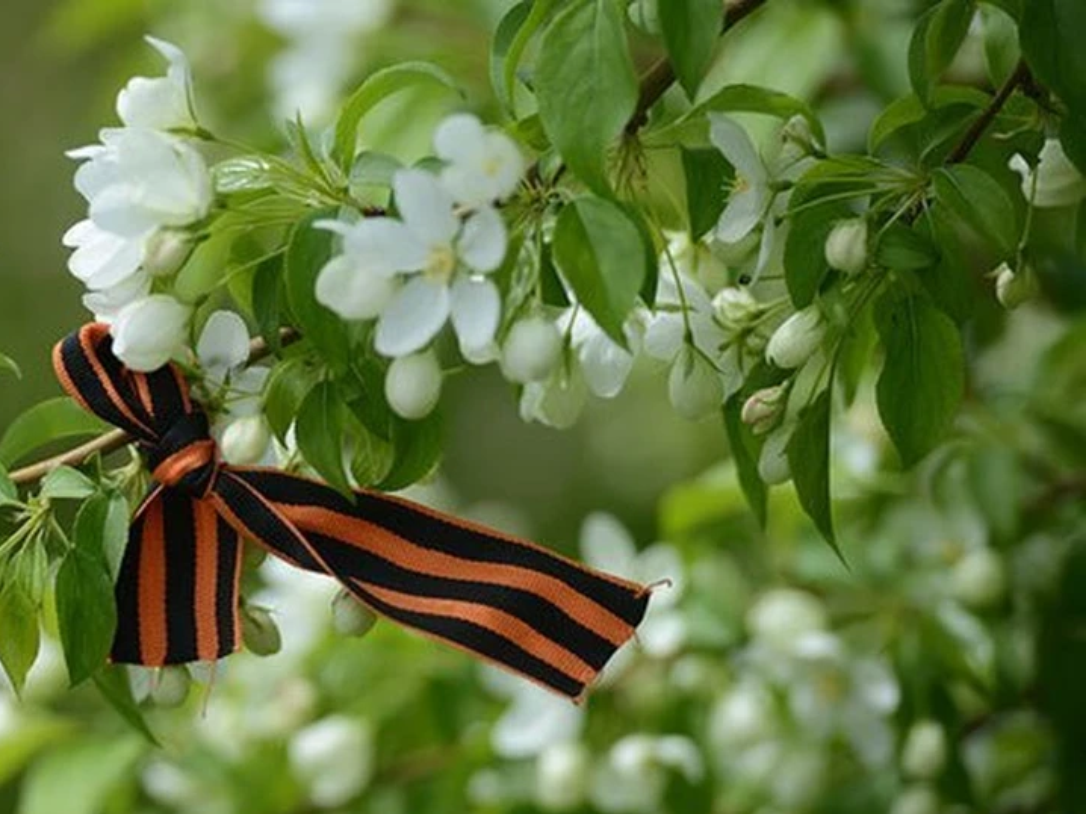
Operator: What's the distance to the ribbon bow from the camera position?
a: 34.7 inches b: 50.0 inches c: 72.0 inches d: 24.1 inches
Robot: d: 24.1 inches
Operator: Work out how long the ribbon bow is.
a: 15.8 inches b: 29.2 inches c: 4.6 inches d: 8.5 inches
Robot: c: 4.6 inches
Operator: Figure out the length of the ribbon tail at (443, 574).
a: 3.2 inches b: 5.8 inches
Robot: a: 3.2 inches
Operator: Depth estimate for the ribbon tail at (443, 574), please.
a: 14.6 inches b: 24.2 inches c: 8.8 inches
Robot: b: 24.2 inches
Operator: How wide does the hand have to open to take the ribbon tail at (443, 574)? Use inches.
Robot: 0.9 inches
